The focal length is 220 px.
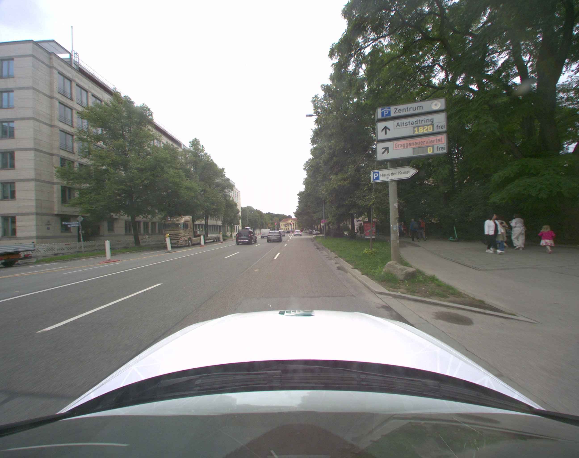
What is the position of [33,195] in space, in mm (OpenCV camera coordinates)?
(-25650, -3111, 21378)

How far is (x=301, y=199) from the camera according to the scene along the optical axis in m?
33.3

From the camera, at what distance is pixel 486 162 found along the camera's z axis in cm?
1186

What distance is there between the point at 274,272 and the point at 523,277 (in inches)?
277

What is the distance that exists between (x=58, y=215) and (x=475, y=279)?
114 ft

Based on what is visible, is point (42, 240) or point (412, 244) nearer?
point (412, 244)

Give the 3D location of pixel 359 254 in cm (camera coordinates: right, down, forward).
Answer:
(307, 123, 1016)

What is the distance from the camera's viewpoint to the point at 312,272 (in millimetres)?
7563

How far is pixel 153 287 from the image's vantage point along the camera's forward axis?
19.7 ft

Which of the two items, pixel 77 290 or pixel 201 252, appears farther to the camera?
pixel 201 252

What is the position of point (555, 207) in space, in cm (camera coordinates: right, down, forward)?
(1198, -90, 992)

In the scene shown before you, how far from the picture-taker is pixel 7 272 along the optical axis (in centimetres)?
1058

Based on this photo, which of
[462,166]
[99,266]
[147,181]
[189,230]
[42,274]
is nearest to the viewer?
[42,274]

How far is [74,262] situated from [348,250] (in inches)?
696

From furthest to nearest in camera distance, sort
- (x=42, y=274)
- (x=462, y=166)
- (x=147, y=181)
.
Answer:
1. (x=147, y=181)
2. (x=462, y=166)
3. (x=42, y=274)

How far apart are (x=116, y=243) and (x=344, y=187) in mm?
30499

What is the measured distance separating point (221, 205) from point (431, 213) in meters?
32.4

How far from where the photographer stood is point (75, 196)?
24316 mm

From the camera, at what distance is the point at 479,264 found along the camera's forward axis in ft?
23.6

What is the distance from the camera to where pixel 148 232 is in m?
37.5

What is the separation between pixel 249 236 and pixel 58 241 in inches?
809

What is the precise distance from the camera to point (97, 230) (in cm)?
3103

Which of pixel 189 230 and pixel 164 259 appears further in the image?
pixel 189 230
